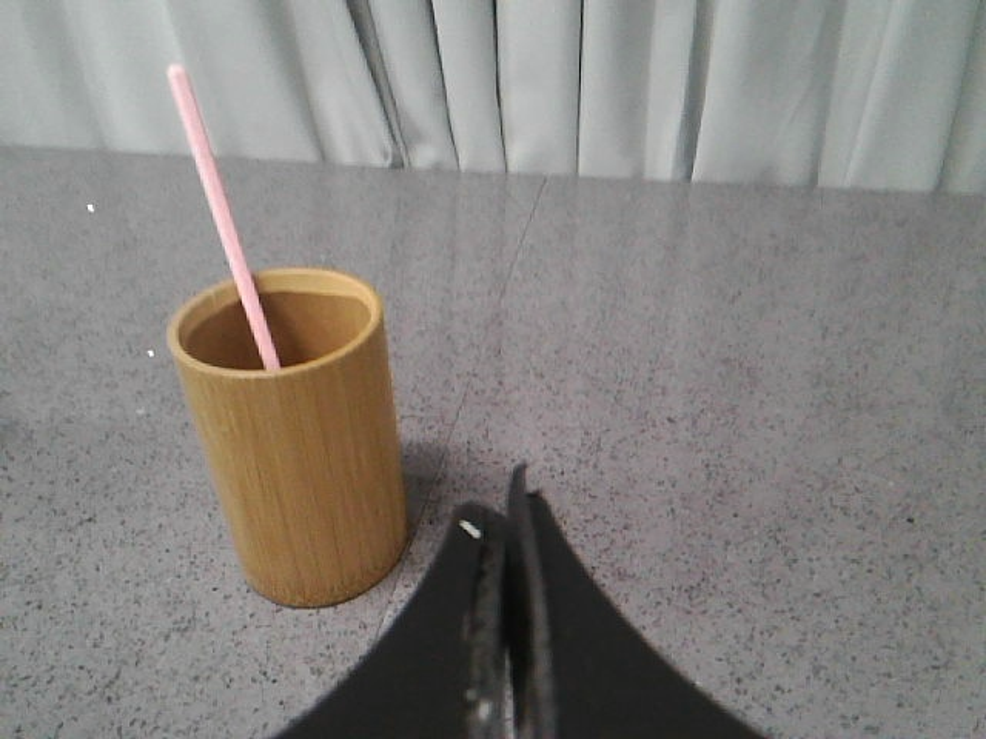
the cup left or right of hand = Left.
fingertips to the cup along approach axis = 159 millimeters.
